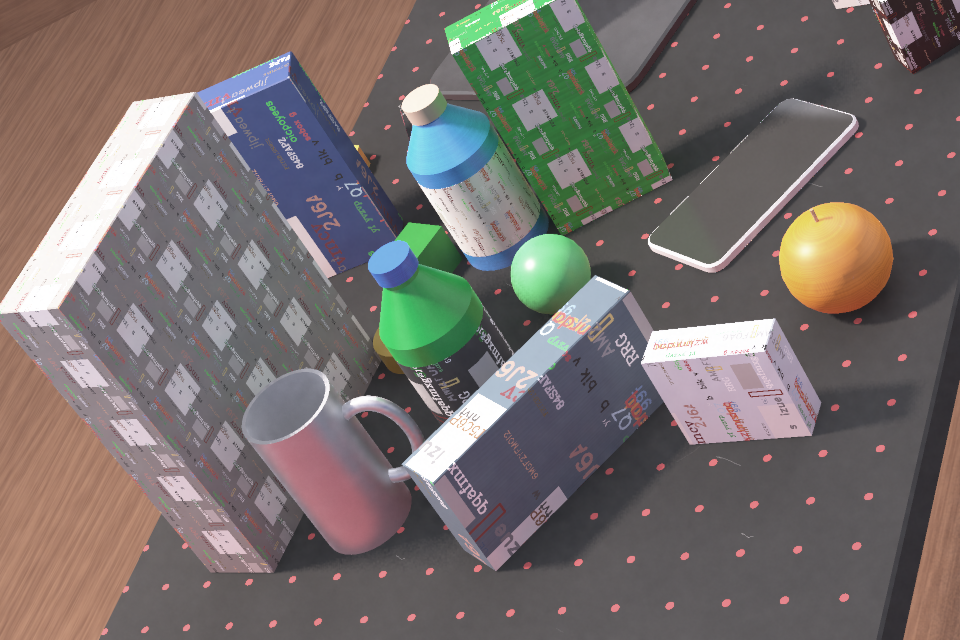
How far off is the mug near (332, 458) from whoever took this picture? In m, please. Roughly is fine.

Approximately 1.4 m.

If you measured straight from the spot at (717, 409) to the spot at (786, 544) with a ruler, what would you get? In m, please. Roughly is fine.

Just about 0.1 m.

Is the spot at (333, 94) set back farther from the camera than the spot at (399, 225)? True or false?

true

